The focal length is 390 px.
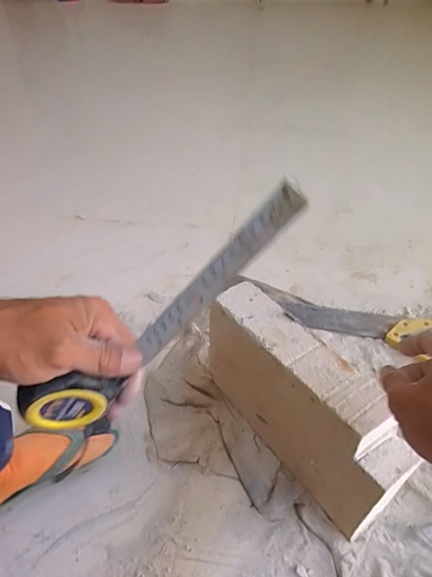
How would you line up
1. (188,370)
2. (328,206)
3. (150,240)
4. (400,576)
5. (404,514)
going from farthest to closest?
(328,206) → (150,240) → (188,370) → (404,514) → (400,576)

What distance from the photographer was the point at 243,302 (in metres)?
0.582

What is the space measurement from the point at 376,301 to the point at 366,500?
51.4 cm

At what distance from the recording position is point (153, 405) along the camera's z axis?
669 millimetres

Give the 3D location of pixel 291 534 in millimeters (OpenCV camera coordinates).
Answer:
(102, 334, 528)

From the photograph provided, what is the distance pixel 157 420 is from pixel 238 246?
18.71 inches

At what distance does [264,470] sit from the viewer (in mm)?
585

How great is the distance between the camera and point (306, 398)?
19.01 inches

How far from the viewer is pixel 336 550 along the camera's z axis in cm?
51.1

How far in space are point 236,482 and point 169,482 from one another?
100mm

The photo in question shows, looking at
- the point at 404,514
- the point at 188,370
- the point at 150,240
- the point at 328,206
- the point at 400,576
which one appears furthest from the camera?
the point at 328,206

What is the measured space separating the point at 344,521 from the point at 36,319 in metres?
0.462

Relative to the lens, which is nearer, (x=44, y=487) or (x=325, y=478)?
(x=325, y=478)

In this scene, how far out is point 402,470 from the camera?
1.436 feet

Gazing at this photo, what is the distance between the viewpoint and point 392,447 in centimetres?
46.1

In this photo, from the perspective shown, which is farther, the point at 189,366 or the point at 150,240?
the point at 150,240

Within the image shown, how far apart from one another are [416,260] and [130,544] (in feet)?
2.826

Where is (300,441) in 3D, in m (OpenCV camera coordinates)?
(0.117, 0.212, 0.541)

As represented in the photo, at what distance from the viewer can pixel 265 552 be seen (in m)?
0.515

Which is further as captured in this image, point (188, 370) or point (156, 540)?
point (188, 370)

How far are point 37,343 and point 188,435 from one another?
0.427 m

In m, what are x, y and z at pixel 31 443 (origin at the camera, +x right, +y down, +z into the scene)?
(-0.257, 0.216, 0.543)

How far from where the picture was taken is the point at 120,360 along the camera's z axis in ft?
0.962
